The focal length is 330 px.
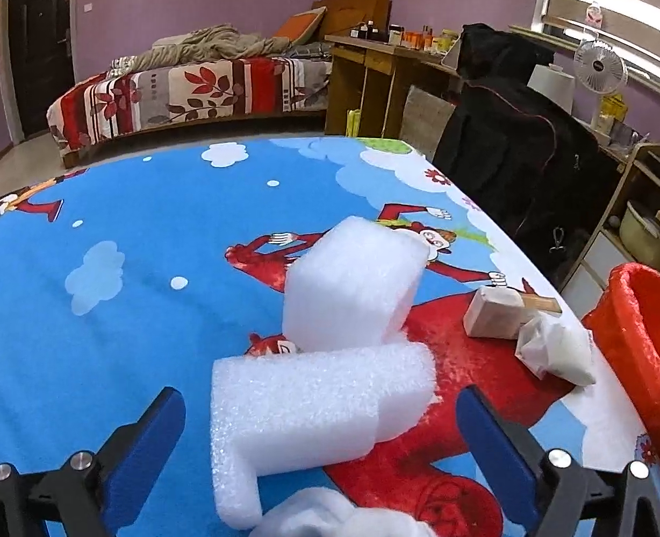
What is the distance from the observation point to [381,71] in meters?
1.321

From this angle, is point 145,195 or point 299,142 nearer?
point 145,195

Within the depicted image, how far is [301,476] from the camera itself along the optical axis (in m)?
0.130

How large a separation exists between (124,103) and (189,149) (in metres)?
1.820

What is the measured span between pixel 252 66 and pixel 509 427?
219.1 centimetres

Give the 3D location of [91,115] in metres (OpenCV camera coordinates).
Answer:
(-1.474, -1.002, 1.516)

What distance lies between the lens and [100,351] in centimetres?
16.4

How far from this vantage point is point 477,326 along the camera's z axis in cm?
19.8

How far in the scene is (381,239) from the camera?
0.553 feet

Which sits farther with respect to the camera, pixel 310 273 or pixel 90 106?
pixel 90 106

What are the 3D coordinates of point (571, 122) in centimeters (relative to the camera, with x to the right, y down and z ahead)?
(58.5, -36.9, 59.1)

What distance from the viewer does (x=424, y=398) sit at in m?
0.119

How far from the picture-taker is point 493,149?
0.742 meters

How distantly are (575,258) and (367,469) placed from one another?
2.883 feet

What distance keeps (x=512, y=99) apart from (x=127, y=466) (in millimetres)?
919

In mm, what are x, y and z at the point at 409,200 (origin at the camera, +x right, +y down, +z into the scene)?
(82, -71, 333)

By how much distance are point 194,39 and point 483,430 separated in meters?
3.148

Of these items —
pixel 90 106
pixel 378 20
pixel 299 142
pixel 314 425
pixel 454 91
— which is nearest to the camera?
pixel 314 425

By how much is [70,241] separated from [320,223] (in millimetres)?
237

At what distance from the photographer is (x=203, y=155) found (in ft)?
1.243

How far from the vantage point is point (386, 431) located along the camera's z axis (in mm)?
124

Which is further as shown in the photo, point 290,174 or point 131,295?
point 290,174

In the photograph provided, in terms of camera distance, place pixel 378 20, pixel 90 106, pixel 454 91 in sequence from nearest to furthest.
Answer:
1. pixel 454 91
2. pixel 90 106
3. pixel 378 20
